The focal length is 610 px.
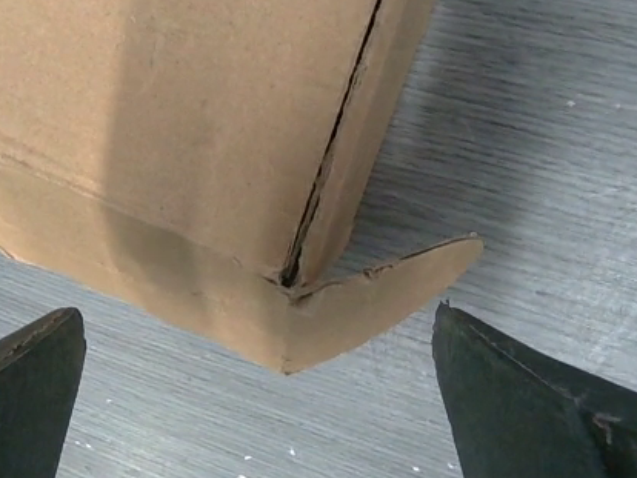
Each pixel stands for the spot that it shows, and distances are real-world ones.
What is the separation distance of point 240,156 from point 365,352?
102 millimetres

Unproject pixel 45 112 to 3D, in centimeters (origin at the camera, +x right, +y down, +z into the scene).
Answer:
(-6.4, -3.0, 13.6)

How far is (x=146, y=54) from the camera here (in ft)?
0.417

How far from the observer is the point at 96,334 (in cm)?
23.1

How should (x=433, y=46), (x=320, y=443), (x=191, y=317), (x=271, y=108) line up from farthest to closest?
(x=320, y=443), (x=433, y=46), (x=191, y=317), (x=271, y=108)

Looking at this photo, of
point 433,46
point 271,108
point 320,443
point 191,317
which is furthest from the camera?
point 320,443

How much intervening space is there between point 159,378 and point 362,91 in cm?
15.3

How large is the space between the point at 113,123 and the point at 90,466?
17.8 cm

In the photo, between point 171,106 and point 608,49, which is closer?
point 171,106

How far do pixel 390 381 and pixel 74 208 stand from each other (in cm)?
11.9

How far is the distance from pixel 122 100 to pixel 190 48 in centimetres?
2.0

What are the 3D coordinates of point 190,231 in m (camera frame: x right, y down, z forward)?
(-0.029, -0.002, 0.136)

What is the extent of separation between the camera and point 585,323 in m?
0.187

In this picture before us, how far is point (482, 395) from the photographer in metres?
0.119

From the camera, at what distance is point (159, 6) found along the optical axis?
0.124 metres

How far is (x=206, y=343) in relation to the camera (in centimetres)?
22.0

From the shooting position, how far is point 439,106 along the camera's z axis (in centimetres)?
18.0

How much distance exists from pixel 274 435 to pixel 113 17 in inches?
6.21

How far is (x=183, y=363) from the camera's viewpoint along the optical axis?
22.4cm

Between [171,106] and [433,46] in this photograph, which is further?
[433,46]

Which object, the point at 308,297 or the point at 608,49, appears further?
the point at 608,49

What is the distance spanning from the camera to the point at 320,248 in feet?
0.440

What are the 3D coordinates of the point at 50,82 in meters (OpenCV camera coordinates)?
(-0.062, -0.036, 0.134)
